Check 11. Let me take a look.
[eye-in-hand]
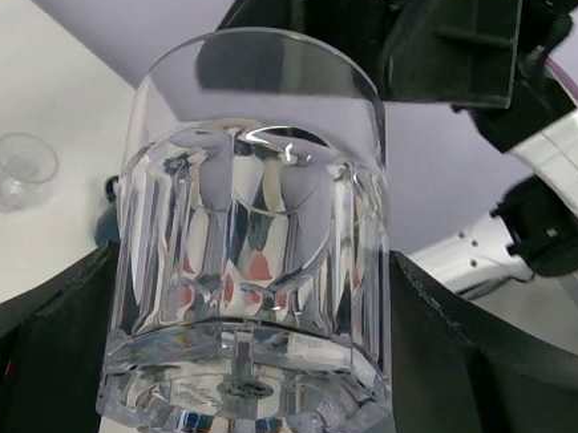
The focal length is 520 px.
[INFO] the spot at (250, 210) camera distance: 107 mm
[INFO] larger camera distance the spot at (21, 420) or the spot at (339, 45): The spot at (339, 45)
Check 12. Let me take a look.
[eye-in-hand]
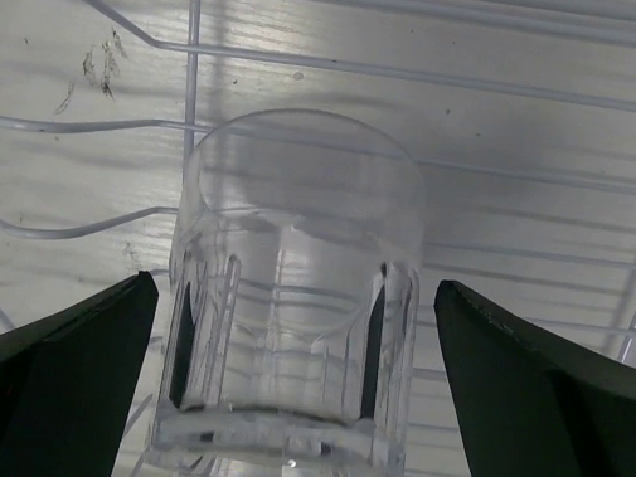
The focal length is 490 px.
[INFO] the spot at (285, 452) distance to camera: 128 mm
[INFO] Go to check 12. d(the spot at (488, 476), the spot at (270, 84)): 152 mm
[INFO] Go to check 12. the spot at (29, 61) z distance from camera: 194 mm
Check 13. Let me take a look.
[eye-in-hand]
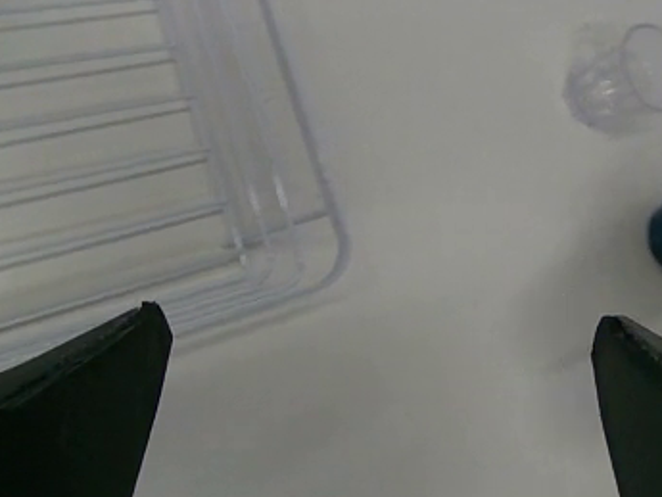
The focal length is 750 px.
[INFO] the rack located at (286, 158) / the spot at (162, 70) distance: 87 mm
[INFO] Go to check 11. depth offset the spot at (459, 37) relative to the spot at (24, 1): -558 mm
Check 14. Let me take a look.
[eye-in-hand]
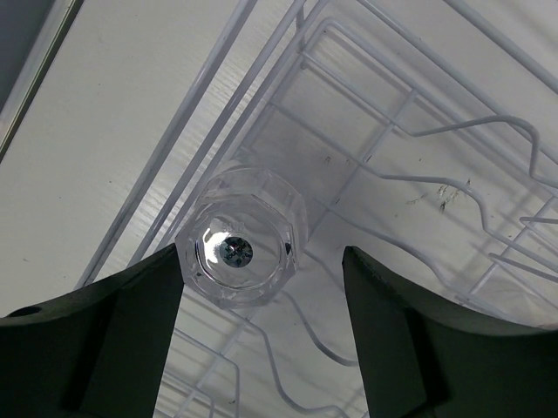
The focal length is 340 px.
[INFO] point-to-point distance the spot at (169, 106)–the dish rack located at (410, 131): 148 mm
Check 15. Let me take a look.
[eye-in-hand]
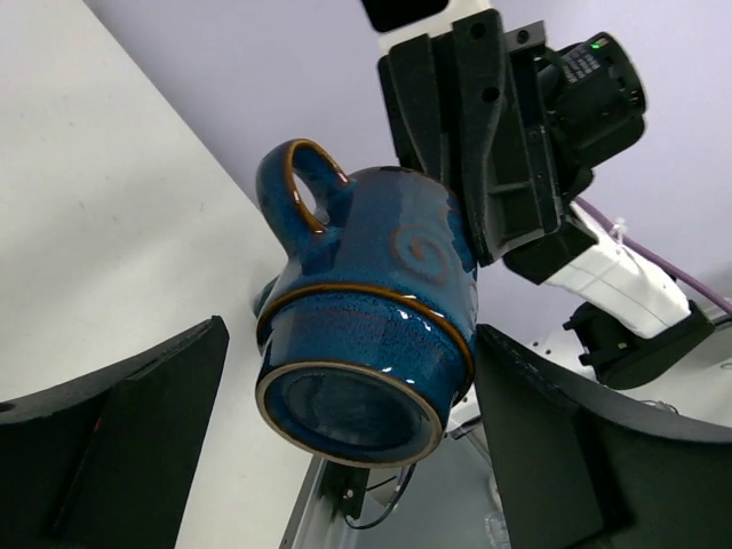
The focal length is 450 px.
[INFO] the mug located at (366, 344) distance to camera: 105 mm
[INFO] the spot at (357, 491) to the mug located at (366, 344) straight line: 537 mm
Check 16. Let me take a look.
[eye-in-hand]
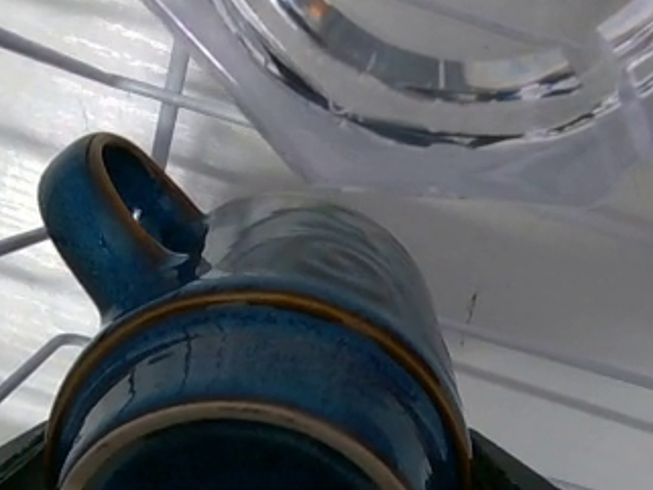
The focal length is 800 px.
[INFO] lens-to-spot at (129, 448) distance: 94 mm
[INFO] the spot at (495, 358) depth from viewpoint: 201 mm
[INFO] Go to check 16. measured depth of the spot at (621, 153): 75 mm
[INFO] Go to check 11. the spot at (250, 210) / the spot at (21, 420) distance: 55 mm
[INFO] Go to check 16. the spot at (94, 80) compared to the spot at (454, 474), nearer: The spot at (454, 474)
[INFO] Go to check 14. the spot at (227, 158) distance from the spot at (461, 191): 153 mm
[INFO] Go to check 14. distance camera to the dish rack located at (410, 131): 211 mm
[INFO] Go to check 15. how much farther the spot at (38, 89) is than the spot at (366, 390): 397 mm
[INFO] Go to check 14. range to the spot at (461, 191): 221 mm
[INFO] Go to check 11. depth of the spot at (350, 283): 107 mm
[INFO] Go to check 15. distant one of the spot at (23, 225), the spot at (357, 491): The spot at (357, 491)
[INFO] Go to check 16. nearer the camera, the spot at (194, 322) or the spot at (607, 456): The spot at (194, 322)
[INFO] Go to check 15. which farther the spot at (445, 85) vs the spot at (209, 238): The spot at (209, 238)
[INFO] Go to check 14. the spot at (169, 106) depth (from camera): 206 mm
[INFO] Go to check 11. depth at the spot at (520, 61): 303 mm
